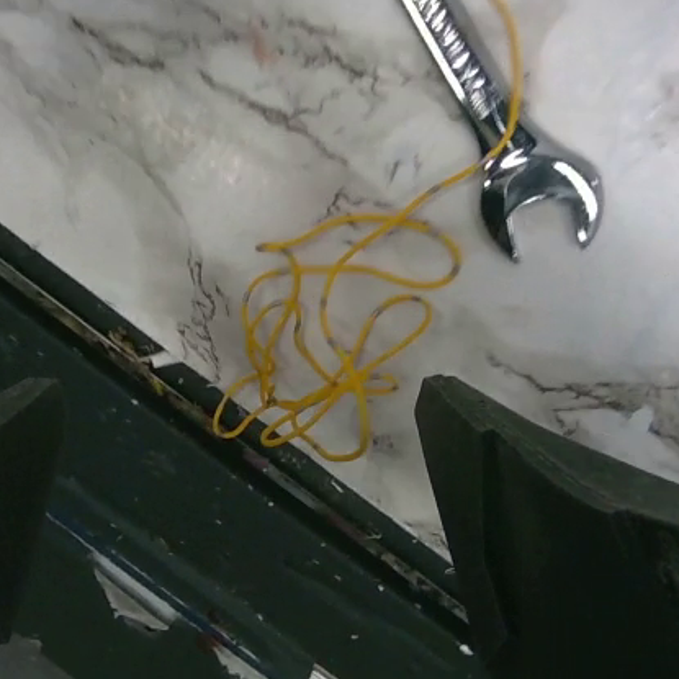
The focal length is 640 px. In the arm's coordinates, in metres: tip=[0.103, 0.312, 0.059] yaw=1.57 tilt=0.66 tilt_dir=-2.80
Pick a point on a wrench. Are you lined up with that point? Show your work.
Wrench: at (437, 35)
Going straight down, the gripper lands at: (285, 334)
Offset right in the picture ≈ 0.040 m
Offset up in the picture ≈ 0.081 m
Picture right, in the arm's axes = (cos(yaw), sin(yaw)) = (cos(1.57), sin(1.57)) = (0.001, 1.000)
Picture up, in the arm's axes = (-sin(yaw), cos(yaw)) = (-1.000, 0.001)
Move = offset right × picture right + offset up × picture up = 0.040 × (0.001, 1.000) + 0.081 × (-1.000, 0.001) = (-0.081, 0.040) m
Goal = tip + move = (0.103, 0.312) + (-0.081, 0.040) = (0.022, 0.352) m
Length of the move = √((-0.081)² + 0.040²) = 0.090 m
Lined up (within 0.02 m)? 0.090 ≥ 0.02, so no
